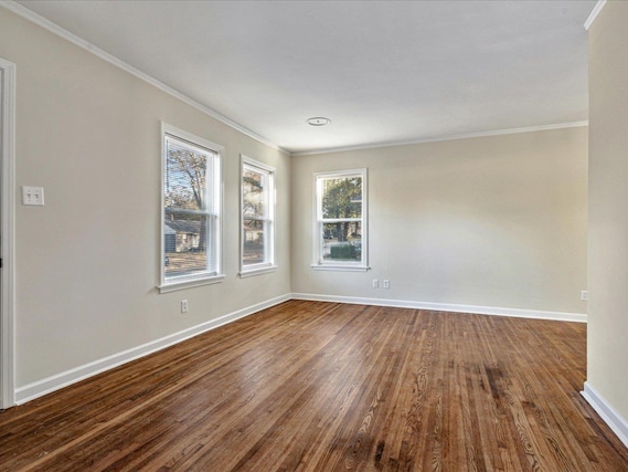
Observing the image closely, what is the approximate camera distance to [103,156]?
2.79 metres

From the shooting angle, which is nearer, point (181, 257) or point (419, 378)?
point (419, 378)

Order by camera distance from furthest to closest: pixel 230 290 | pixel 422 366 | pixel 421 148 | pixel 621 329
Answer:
1. pixel 421 148
2. pixel 230 290
3. pixel 422 366
4. pixel 621 329

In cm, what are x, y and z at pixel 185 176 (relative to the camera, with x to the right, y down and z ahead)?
(-144, -67, 380)

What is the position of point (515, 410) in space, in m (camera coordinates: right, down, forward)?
(1.30, 1.13, 2.26)

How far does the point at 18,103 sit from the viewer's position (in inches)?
87.1

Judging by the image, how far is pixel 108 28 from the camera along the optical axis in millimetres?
2432

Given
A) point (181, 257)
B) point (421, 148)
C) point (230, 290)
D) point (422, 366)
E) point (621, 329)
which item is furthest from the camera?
point (421, 148)

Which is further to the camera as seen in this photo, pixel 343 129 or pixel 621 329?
pixel 343 129

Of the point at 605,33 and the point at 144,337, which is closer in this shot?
the point at 605,33

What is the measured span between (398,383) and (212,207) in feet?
9.41

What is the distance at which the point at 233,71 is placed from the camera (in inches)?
121

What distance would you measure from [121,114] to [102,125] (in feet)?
0.79

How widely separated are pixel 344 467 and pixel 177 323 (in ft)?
8.16

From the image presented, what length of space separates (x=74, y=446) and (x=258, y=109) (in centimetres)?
349

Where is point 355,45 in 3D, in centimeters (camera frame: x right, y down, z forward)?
(32, -147, 267)

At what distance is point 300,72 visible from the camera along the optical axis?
310cm

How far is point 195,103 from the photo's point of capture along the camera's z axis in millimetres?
3788

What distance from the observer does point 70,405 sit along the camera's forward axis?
222 centimetres

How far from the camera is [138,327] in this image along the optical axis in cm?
312

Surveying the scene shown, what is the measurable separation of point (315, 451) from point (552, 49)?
338cm

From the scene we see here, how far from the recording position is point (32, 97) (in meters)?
2.29

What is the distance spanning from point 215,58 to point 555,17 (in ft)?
8.22
